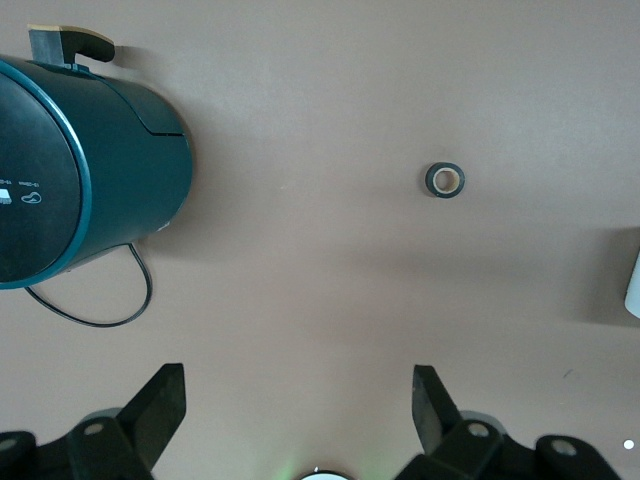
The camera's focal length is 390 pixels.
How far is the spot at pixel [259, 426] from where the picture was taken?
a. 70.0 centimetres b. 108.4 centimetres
a.
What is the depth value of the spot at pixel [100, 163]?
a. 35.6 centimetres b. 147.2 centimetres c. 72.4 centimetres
a.
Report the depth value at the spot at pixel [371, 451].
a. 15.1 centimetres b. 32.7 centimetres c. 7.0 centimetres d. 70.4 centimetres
d.
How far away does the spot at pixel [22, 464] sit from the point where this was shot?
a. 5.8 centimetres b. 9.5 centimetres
b.
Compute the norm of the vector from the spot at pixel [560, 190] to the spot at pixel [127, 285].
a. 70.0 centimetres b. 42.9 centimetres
a.
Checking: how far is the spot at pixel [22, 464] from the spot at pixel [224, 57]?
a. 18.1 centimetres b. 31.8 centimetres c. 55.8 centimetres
c.
